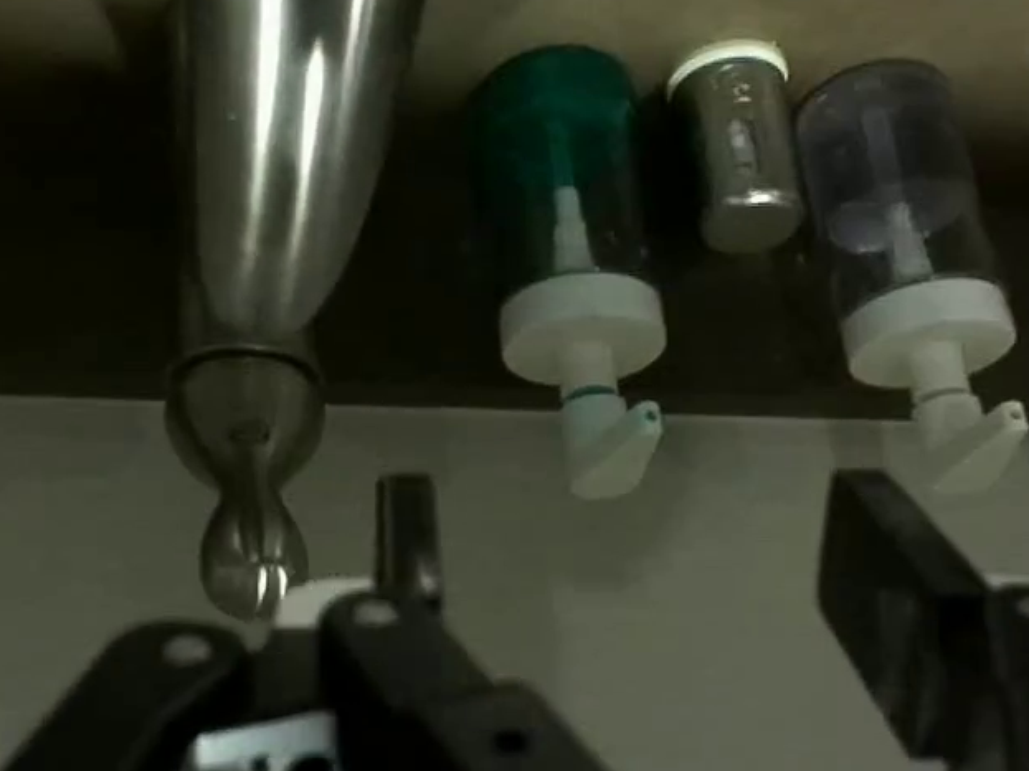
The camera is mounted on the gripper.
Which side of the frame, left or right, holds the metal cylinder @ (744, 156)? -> right
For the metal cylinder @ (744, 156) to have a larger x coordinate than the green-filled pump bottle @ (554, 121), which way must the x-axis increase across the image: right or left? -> right
